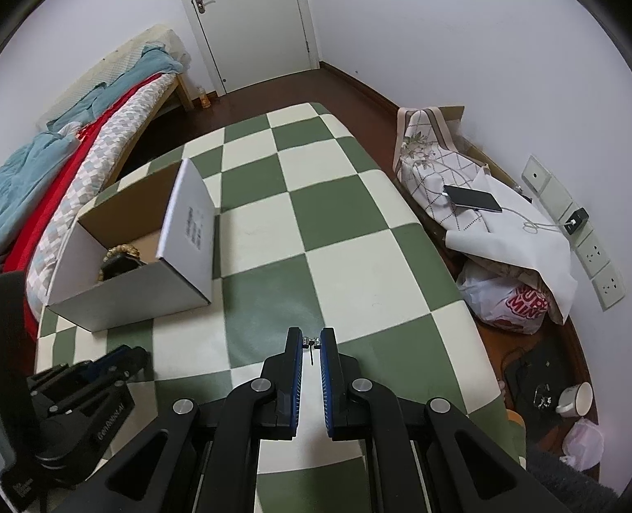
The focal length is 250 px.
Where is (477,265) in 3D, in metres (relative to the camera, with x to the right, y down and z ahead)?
(0.381, 0.017, 0.512)

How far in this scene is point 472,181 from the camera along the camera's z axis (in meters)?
0.546

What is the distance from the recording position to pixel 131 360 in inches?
5.58

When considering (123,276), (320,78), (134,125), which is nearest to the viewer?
(123,276)

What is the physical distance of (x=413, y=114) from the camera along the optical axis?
0.533 metres

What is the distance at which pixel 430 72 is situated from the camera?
0.673m

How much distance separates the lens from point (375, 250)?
7.54 inches

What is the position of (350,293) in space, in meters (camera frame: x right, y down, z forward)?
(0.024, 0.026, 0.175)

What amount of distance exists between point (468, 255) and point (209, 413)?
546mm

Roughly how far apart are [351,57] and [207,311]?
167.2cm

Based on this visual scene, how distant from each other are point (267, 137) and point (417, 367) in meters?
0.316

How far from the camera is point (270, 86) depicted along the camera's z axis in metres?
1.619

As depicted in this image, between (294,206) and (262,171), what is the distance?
0.075 meters

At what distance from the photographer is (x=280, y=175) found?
25.8 cm

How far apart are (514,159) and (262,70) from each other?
1958 mm

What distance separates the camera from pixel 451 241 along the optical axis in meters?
0.467

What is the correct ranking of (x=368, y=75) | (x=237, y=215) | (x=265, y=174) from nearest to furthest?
(x=237, y=215) → (x=265, y=174) → (x=368, y=75)

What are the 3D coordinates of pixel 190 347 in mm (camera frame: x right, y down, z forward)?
(-95, 68, 166)

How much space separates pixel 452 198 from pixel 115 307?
1.966 feet

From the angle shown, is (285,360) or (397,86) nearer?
(285,360)

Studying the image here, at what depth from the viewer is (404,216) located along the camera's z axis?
0.678 feet

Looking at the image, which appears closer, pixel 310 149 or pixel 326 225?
pixel 326 225

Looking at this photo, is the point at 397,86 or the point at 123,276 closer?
the point at 123,276
